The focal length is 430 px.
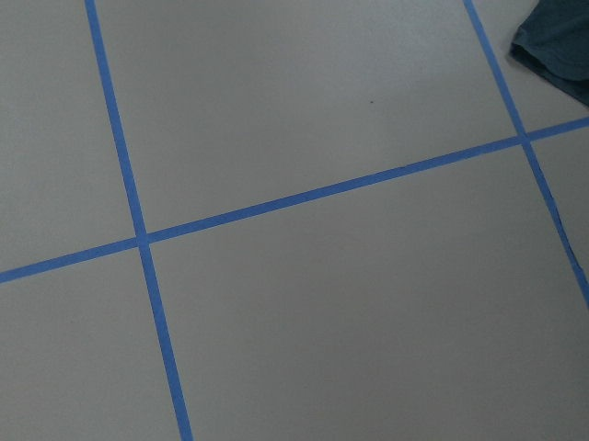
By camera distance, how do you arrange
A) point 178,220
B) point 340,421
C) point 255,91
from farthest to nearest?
point 255,91, point 178,220, point 340,421

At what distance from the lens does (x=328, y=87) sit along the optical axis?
1.478 feet

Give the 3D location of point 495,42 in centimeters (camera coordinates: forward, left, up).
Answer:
(47.0, -22.1, 19.9)

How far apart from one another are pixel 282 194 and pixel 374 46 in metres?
0.193

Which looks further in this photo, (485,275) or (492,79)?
(492,79)

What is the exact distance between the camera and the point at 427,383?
15.74 inches

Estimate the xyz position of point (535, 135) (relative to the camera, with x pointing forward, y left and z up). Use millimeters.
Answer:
(452, -254, 93)

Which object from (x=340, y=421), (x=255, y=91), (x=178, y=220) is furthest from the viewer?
(x=255, y=91)

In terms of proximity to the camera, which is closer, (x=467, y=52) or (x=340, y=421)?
(x=340, y=421)

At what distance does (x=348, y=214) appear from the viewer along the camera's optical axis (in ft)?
1.398

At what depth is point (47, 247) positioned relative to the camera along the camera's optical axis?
40.6cm

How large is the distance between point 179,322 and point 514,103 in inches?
16.25

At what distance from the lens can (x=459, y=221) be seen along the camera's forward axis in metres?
0.430

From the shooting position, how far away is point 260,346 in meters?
0.399

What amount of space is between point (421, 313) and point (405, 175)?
13.9cm

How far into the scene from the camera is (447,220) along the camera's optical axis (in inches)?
16.93

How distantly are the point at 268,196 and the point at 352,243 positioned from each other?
95 millimetres

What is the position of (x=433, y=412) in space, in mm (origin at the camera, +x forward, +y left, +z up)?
(395, -128, -175)

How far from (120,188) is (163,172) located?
1.75 inches

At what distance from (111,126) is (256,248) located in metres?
0.192

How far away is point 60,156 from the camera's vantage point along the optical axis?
1.386ft

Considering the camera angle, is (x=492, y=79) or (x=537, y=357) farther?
(x=492, y=79)

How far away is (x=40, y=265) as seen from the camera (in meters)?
0.402
